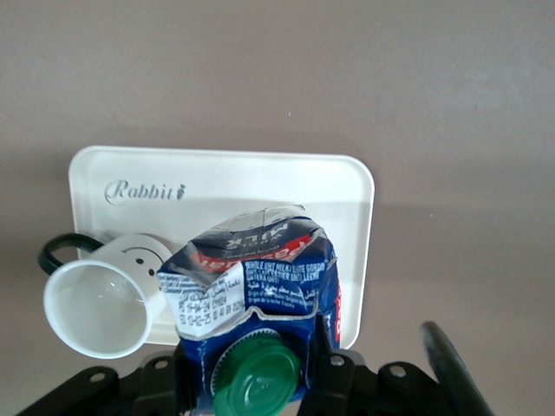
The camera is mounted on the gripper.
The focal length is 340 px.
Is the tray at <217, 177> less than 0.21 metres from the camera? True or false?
False
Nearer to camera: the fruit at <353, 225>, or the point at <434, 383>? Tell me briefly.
I can't tell, because I don't see any fruit.
